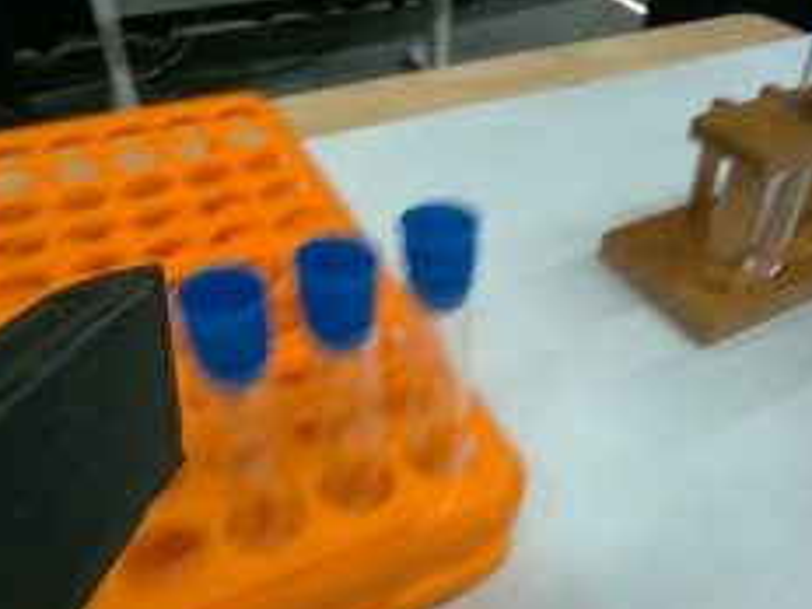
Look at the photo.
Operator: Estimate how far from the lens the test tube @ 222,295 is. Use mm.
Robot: The camera is 134 millimetres from the test tube @ 222,295.
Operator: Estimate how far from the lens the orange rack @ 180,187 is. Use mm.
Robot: The camera is 282 millimetres from the orange rack @ 180,187.
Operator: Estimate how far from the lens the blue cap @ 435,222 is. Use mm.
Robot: The camera is 154 millimetres from the blue cap @ 435,222.
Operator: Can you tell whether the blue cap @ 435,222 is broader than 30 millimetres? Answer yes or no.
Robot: no
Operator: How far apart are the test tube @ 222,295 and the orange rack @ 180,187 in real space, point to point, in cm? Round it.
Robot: My estimate is 16 centimetres.
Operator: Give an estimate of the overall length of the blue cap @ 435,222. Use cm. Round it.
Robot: I'd guess 2 centimetres.
